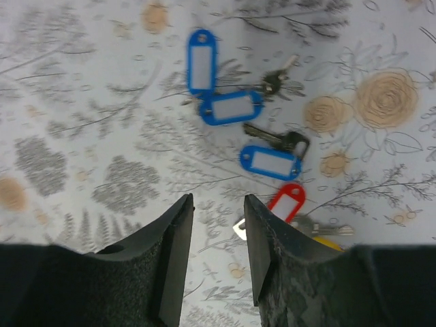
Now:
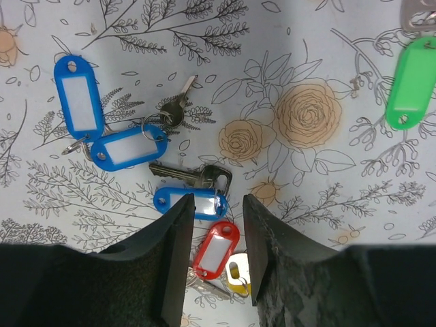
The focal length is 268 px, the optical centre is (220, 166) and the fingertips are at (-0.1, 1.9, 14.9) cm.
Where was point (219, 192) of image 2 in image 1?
[296, 157]
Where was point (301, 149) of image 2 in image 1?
[374, 129]
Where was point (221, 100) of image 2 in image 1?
[314, 78]
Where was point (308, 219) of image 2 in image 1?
[369, 193]
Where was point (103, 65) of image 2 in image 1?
[226, 39]
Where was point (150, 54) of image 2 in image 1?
[264, 34]
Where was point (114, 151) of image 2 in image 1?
[218, 109]
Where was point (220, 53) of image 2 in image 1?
[321, 39]
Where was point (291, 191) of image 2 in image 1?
[358, 165]
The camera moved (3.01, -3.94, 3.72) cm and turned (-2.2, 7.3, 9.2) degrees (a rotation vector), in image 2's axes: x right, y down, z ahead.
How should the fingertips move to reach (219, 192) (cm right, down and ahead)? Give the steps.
In image 1: (296, 157)
Lens distortion: small
Without the rotation = (296, 157) rotated by (2.2, -7.3, -9.2) degrees = (257, 138)
Disparity in y = 138 − 192 = -54 px
Pixels from centre = 138 − 166 = -28 px
Depth = (focal length × move down − pixels from centre × move ahead) / disparity = (268 × (-3.94) − (-28) × 3.72) / (-54) = (-1055.92 − (-104.16)) / (-54) = -951.76 / (-54) = 17.6 cm
Right of the camera = (x − centre x) × depth / focal length = (219 − 220) × 17.6 / 268 = -0.1 cm
Down from the camera = (y − centre y) × depth / focal length = (192 − 166) × 17.6 / 268 = 1.7 cm
Offset = (right, down, depth) − fingertips = (-0.1, 1.7, 17.6) − (-0.1, 1.9, 14.9) = (0.0, -0.2, 2.7) cm
Would the fingertips close on that exact spot? no
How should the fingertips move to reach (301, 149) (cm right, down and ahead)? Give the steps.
In image 1: (374, 129)
Lens distortion: small
Without the rotation = (374, 129) rotated by (2.2, -7.3, -9.2) degrees = (324, 101)
Disparity in y = 101 − 149 = -48 px
Pixels from centre = 101 − 166 = -65 px
Depth = (focal length × move down − pixels from centre × move ahead) / disparity = (268 × (-3.94) − (-65) × 3.72) / (-48) = (-1055.92 − (-241.8)) / (-48) = -814.12 / (-48) = 17.0 cm
Right of the camera = (x − centre x) × depth / focal length = (301 − 220) × 17.0 / 268 = 5.1 cm
Down from the camera = (y − centre y) × depth / focal length = (149 − 166) × 17.0 / 268 = -1.1 cm
Offset = (right, down, depth) − fingertips = (5.1, -1.1, 17.0) − (-0.1, 1.9, 14.9) = (5.2, -3.0, 2.1) cm
Would the fingertips close on that exact spot? no
